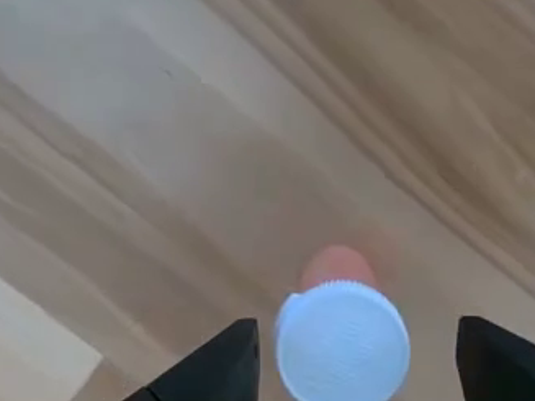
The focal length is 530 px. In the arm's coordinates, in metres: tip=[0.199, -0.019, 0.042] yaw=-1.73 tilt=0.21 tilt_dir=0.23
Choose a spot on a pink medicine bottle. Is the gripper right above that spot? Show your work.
Pink medicine bottle: at (339, 342)
Where the gripper would land: (367, 338)
Error right in the image ~ -0.005 m
Error up in the image ~ 0.001 m
Image right, in the arm's axes = (cos(yaw), sin(yaw)) = (cos(-1.73), sin(-1.73)) = (-0.159, -0.987)
Image up, in the arm's axes = (-sin(yaw), cos(yaw)) = (0.987, -0.159)
Move = error right * image right + error up * image up = -0.005 * (-0.159, -0.987) + 0.001 * (0.987, -0.159) = (0.002, 0.005) m
Goal = tip + move = (0.199, -0.019) + (0.002, 0.005) = (0.201, -0.014) m
Distance to move = sqrt(0.002**2 + 0.005**2) = 0.005 m
Lined up (within 0.02 m)? 0.005 < 0.02, so yes
